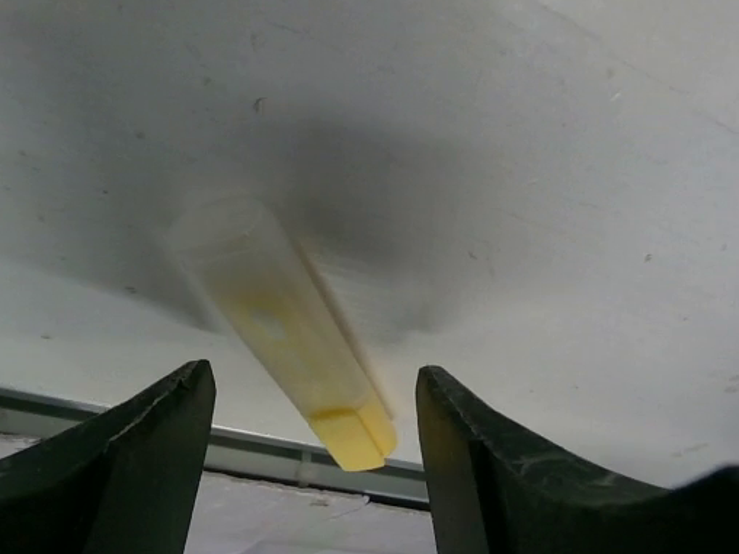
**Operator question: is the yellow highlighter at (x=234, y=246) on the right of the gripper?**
No

